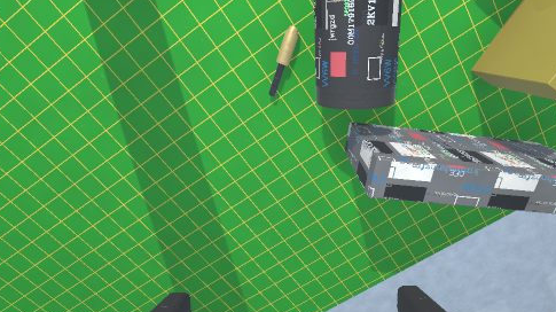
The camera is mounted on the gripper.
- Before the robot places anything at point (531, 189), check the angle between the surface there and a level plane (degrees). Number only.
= 0
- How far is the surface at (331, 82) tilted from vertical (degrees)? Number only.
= 45
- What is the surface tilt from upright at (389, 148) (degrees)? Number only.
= 0
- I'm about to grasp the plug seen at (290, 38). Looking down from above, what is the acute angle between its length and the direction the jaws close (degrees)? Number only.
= 69
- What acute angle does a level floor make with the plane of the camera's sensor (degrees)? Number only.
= 21
